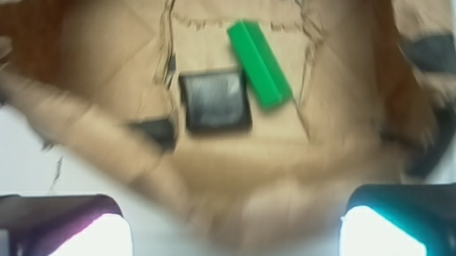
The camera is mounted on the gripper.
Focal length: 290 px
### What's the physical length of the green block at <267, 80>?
63mm

